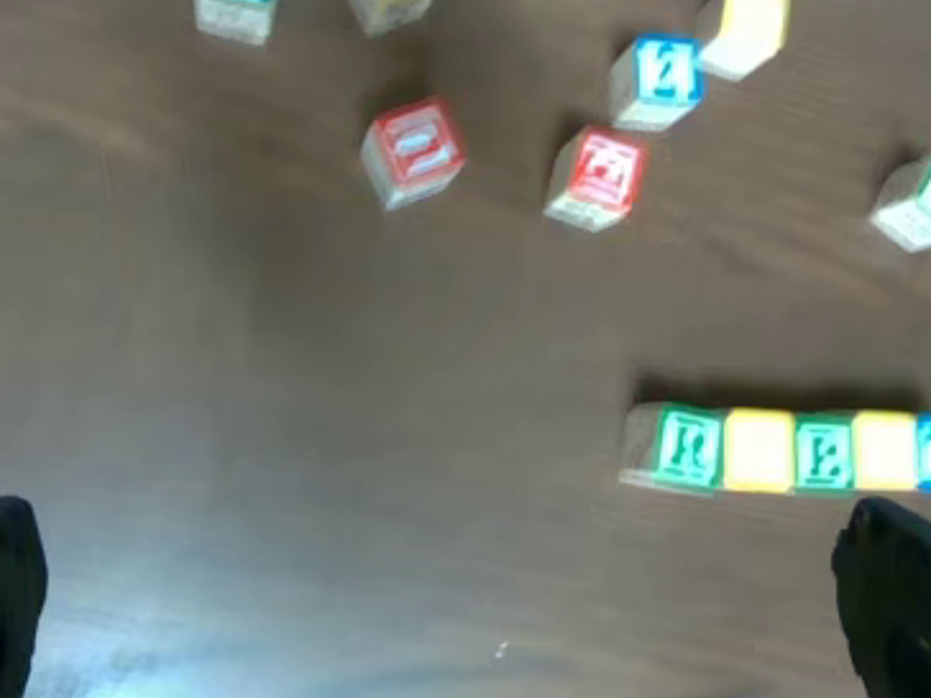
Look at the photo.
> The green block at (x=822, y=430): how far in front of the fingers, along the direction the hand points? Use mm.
211
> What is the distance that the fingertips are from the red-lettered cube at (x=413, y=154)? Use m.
0.251
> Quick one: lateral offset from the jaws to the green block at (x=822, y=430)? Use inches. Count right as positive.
6.5
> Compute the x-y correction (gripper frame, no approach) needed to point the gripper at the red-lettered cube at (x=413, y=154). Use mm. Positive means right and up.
(-8, -40)
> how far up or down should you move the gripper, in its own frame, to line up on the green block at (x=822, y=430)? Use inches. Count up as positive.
-5.9
